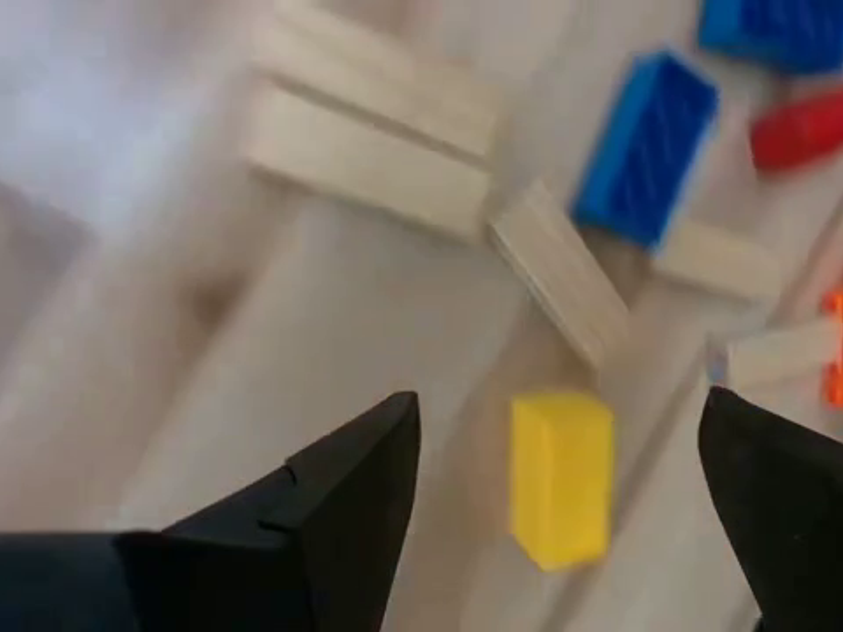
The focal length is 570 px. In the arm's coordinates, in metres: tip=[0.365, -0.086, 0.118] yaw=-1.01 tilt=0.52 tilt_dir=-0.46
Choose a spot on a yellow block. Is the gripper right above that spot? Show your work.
Yellow block: pixel (562, 420)
Where the gripper would land: (404, 350)
Offset right in the picture ~ 0.051 m
Offset up in the picture ~ -0.025 m
Picture right, in the arm's axes = (cos(yaw), sin(yaw)) = (cos(-1.01), sin(-1.01)) = (0.532, -0.847)
Picture up, in the arm's axes = (-sin(yaw), cos(yaw)) = (0.847, 0.532)
Move = offset right * picture right + offset up * picture up = 0.051 * (0.532, -0.847) + (-0.025) * (0.847, 0.532) = (0.006, -0.056) m
Goal = tip + move = (0.365, -0.086) + (0.006, -0.056) = (0.371, -0.142) m
Distance to move = sqrt(0.006**2 + (-0.056)**2) = 0.056 m
Lined up (within 0.02 m)? 0.056 >= 0.02, so no
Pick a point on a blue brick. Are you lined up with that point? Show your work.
Blue brick: pixel (664, 113)
Where the gripper would land: (404, 350)
Offset right in the picture ~ 0.090 m
Offset up in the picture ~ 0.087 m
Picture right, in the arm's axes = (cos(yaw), sin(yaw)) = (cos(-1.01), sin(-1.01)) = (0.532, -0.847)
Picture up, in the arm's axes = (-sin(yaw), cos(yaw)) = (0.847, 0.532)
Move = offset right * picture right + offset up * picture up = 0.090 * (0.532, -0.847) + 0.087 * (0.847, 0.532) = (0.122, -0.030) m
Goal = tip + move = (0.365, -0.086) + (0.122, -0.030) = (0.487, -0.116) m
Distance to move = sqrt(0.122**2 + (-0.030)**2) = 0.126 m
Lined up (within 0.02 m)? 0.126 >= 0.02, so no
